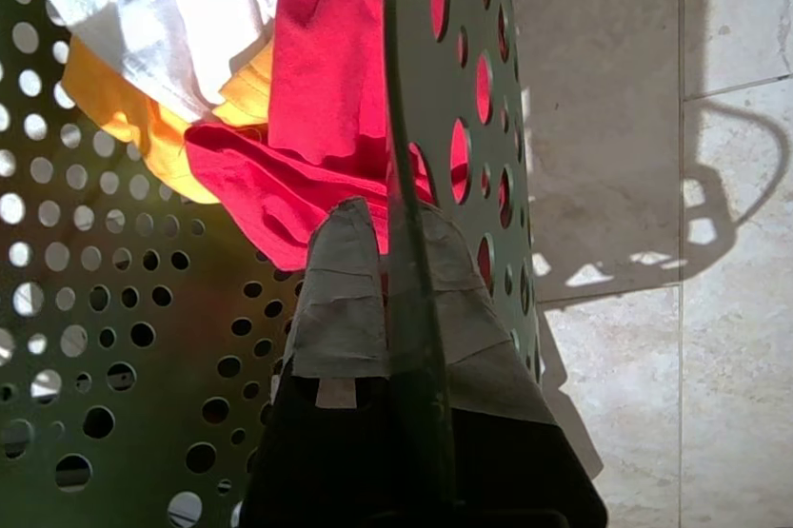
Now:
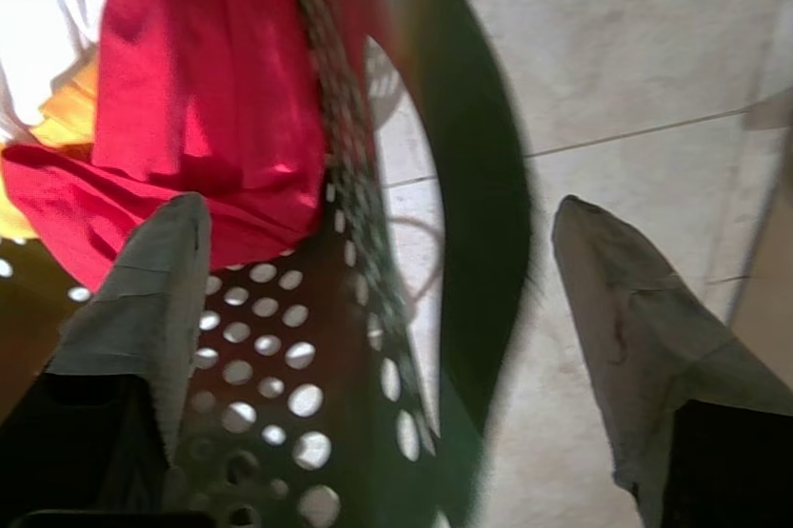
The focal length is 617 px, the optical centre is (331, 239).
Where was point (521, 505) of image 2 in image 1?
out of view
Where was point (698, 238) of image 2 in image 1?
out of view
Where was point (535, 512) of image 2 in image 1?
out of view
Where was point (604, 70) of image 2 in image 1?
out of view
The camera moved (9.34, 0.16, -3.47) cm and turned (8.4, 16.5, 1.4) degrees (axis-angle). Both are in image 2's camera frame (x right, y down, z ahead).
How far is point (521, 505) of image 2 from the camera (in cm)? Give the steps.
Same point in image 1: out of view, so can't triangulate
Depth ≈ 79.9 cm
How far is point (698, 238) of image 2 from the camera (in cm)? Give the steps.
Same point in image 1: out of view, so can't triangulate
Depth ≈ 58.0 cm
